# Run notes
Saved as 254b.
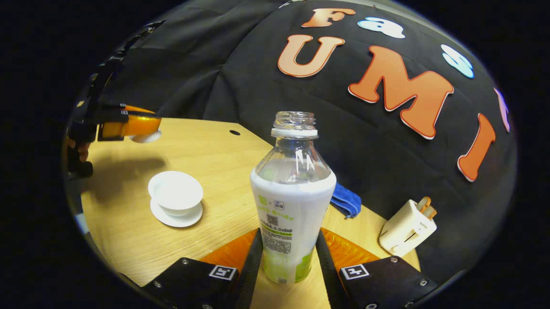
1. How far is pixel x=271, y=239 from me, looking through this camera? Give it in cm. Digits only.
9.4
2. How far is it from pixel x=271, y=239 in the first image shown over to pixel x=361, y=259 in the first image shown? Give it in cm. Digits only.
6.7
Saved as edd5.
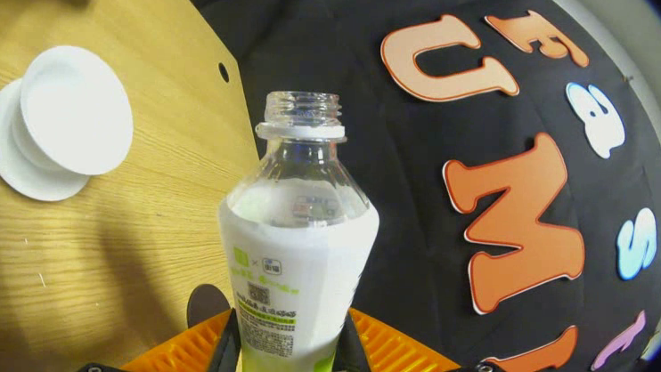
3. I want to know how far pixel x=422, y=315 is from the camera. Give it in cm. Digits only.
50.2
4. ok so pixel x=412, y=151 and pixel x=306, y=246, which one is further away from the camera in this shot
pixel x=412, y=151
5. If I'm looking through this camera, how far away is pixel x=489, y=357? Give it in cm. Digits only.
43.7
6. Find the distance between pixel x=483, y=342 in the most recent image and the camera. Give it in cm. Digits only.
45.2
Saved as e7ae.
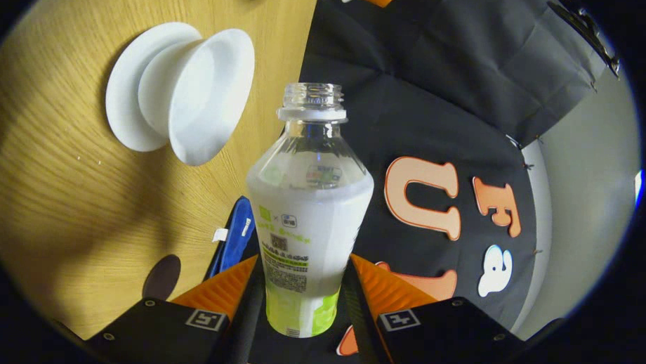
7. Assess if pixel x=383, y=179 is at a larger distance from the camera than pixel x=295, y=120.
Yes
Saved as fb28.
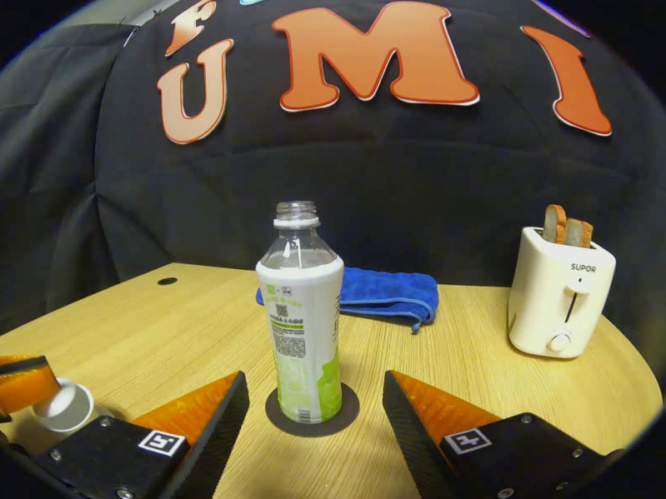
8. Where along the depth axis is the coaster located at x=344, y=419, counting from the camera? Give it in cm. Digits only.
19.7
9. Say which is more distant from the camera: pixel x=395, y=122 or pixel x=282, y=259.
pixel x=395, y=122
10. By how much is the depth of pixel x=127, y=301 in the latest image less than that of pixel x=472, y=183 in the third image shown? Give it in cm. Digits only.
21.0
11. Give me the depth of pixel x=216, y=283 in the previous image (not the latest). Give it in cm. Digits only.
9.8
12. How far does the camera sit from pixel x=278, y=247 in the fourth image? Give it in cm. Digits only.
15.9
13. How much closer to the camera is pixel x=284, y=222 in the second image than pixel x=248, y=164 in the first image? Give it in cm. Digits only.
36.3
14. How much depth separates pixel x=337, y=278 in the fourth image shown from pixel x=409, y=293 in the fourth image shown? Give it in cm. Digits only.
22.3
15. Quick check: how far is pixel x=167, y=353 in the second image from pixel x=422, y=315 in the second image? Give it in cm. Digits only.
54.0
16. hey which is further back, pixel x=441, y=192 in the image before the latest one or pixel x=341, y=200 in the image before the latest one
pixel x=441, y=192 in the image before the latest one
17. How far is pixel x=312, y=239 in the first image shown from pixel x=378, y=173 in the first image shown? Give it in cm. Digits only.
47.0
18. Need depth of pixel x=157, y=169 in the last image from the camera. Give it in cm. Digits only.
59.6
